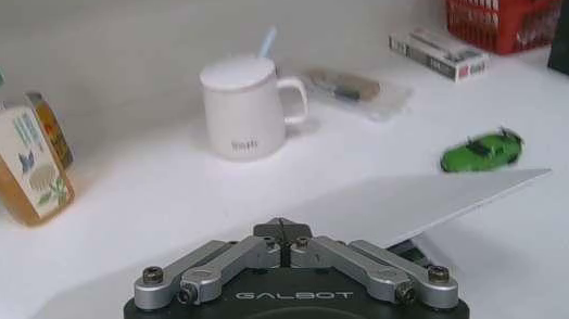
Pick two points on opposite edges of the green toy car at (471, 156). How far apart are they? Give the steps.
Actual size ≈ 8.7 cm
Edge pixels: (441, 166), (523, 141)
Size in pixels = √((523 - 441)² + (166 - 141)²) = 86 px
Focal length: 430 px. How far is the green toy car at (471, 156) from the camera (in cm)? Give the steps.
Distance from the camera = focal length × actual size / size in pixels = 430 × 8.7 / 86 = 43.5 cm
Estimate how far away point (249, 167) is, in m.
0.484
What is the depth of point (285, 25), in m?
0.665
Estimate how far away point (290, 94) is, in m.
0.519
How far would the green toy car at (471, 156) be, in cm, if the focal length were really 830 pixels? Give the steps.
Distance from the camera = focal length × actual size / size in pixels = 830 × 8.7 / 86 = 84.0 cm
